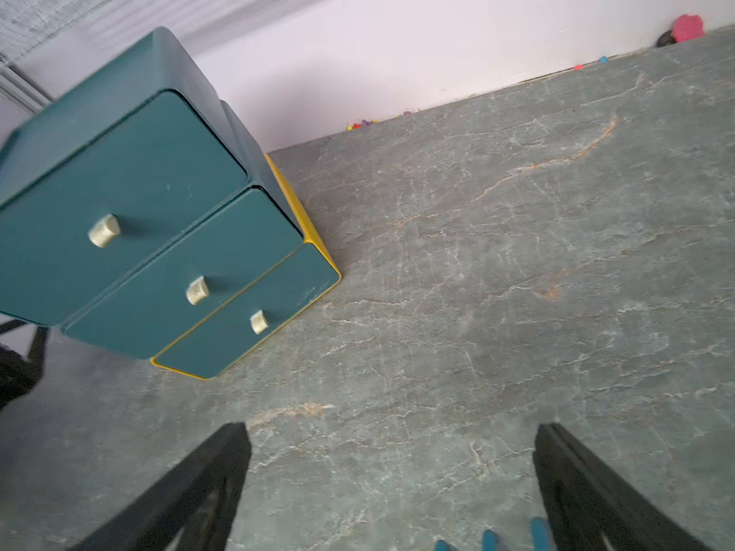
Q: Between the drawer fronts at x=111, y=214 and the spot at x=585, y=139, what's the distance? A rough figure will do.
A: around 17 in
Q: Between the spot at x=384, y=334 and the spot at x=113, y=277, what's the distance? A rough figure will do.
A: around 9 in
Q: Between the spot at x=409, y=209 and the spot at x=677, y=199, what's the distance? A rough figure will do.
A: around 10 in
